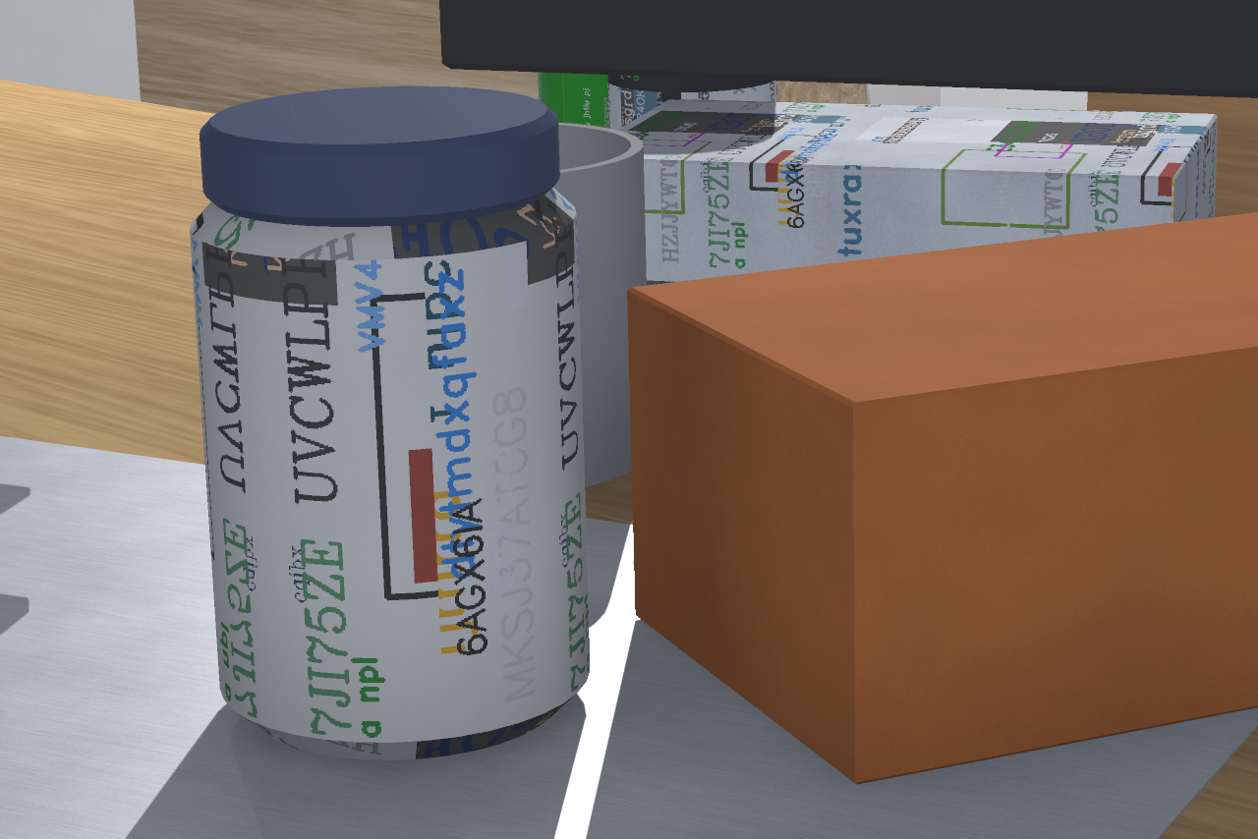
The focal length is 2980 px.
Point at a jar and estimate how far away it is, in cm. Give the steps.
Location: (392, 418)
Edges: (377, 86), (404, 759)
Size in pixels = √((404 − 377)² + (759 − 86)²) = 674 px
Actual size ≈ 13.1 cm
Distance = focal length × actual size ÷ size in pixels = 2980 × 13.1 ÷ 674 = 57.9 cm
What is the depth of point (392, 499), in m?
0.542
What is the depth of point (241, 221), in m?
0.544
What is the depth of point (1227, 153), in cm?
263.9
